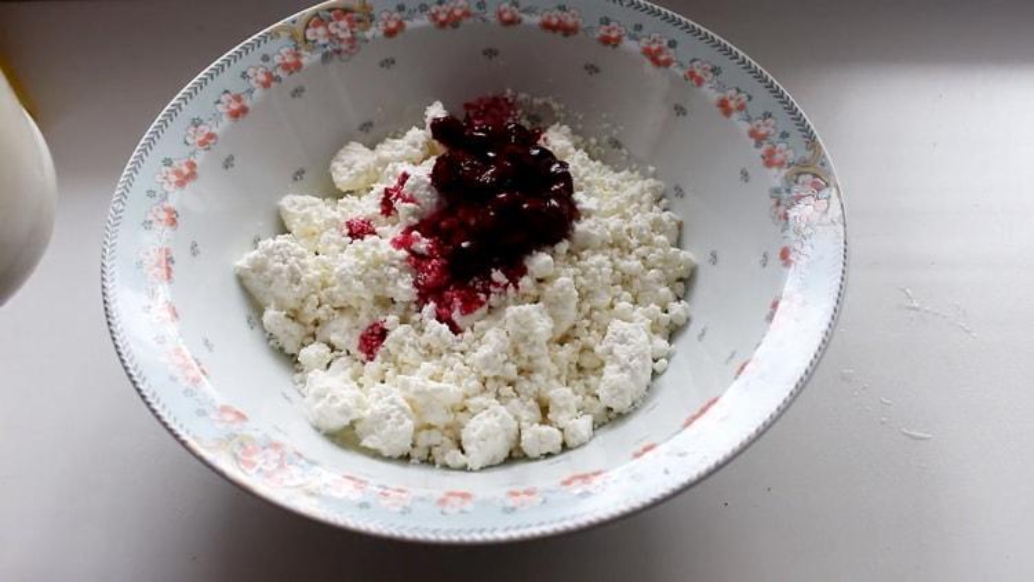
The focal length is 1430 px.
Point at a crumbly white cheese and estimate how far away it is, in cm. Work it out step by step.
Location: (505, 344)
Edges: (265, 310), (687, 319)
Size in the image = sqrt((687 - 265)^2 + (319 - 310)^2) = 422 px
True size: about 12.3 cm
Depth = focal length * true size / size in the image = 1430 * 12.3 / 422 = 41.7 cm
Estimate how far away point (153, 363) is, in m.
0.383
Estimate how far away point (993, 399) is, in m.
0.442
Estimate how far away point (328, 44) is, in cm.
45.6
